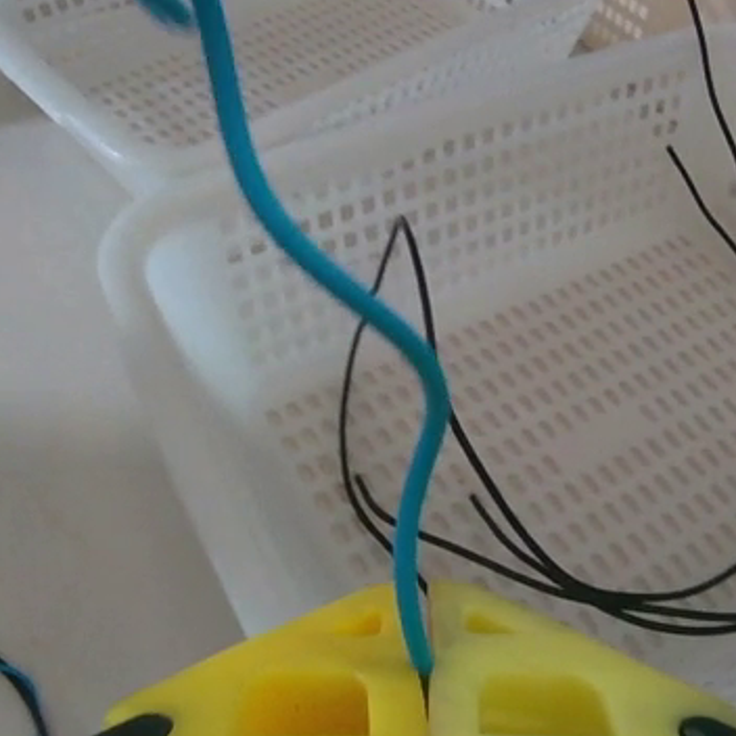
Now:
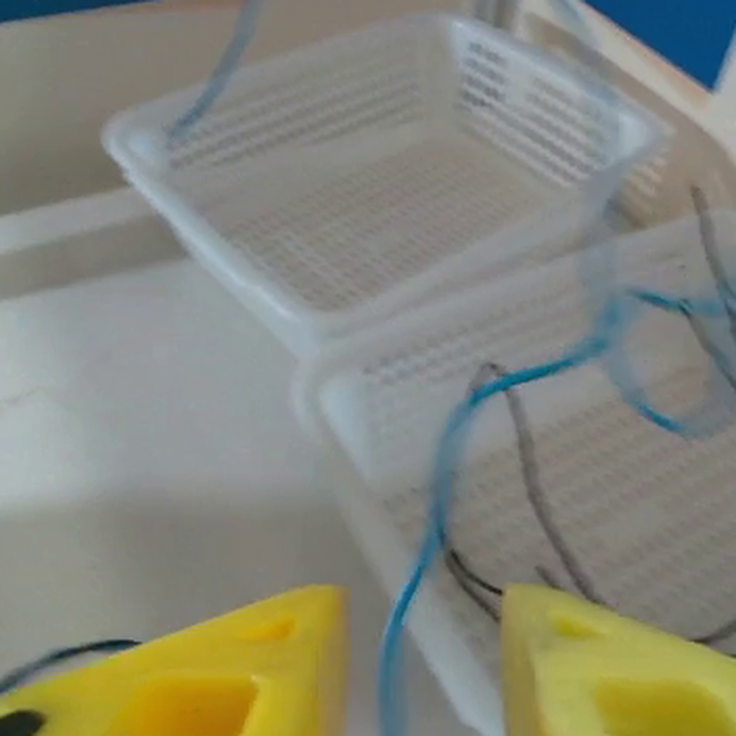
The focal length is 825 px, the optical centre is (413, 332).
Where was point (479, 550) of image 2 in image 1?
[391, 474]
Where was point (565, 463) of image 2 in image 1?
[515, 359]
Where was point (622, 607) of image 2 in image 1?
[582, 546]
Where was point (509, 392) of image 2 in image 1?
[436, 265]
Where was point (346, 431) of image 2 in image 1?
[198, 314]
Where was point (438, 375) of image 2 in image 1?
[334, 239]
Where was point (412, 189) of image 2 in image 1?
[339, 33]
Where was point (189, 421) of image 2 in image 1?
[22, 313]
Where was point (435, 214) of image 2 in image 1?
[366, 61]
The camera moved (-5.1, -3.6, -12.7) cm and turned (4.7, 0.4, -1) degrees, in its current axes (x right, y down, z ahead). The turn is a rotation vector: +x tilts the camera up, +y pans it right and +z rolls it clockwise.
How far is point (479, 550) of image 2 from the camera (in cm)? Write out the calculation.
Same point in image 1: (391, 474)
Lens distortion: small
Without the rotation = (391, 474) rotated by (-4.7, -0.4, 1) degrees = (382, 544)
Disparity in x = 382 - 479 = -97 px
Pixels from centre = 382 - 413 = -31 px
Depth = (focal length * move right - pixels from centre * move ahead) / disparity = (825 * (-5.1) - (-31) * (-12.7)) / (-97) = (-4207.5 - 393.7) / (-97) = -4601.2 / (-97) = 47.4 cm
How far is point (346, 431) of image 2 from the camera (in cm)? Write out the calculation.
Same point in image 1: (198, 314)
Lens distortion: small
Without the rotation = (198, 314) rotated by (-4.7, -0.4, 1) degrees = (191, 378)
Disparity in x = 191 - 346 = -155 px
Pixels from centre = 191 - 413 = -222 px
Depth = (focal length * move right - pixels from centre * move ahead) / disparity = (825 * (-5.1) - (-222) * (-12.7)) / (-155) = (-4207.5 - 2819.4) / (-155) = -7026.9 / (-155) = 45.3 cm
